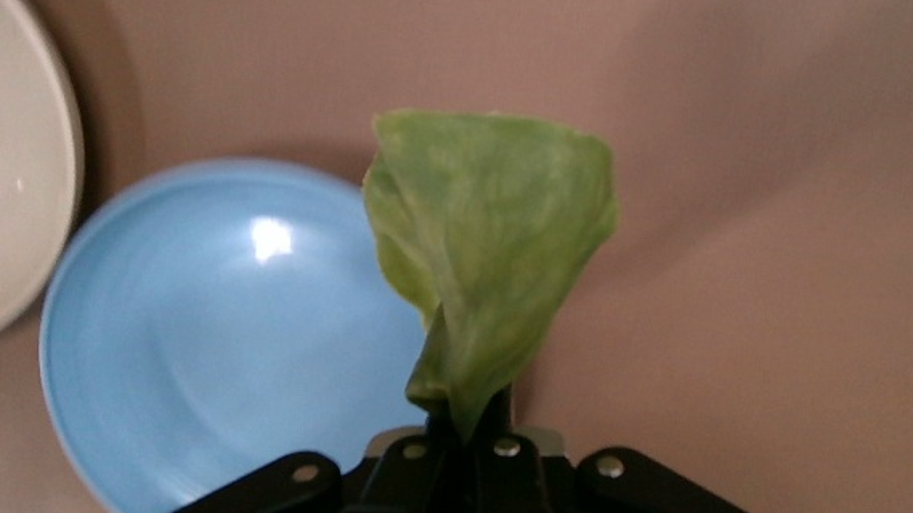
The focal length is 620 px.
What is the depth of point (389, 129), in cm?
17.7
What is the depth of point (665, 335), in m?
0.27
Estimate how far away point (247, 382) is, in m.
0.28
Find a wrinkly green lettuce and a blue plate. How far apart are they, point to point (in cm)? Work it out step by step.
Wrinkly green lettuce: at (490, 206), depth ≈ 13.9 cm
Blue plate: at (227, 327), depth ≈ 27.8 cm
Gap in the image plane ≈ 14.0 cm
Depth gap = 27.8 - 13.9 = 13.9 cm
Distance = sqrt(gap in the image plane^2 + depth gap^2) = sqrt(14.0^2 + 13.9^2) = 19.7 cm
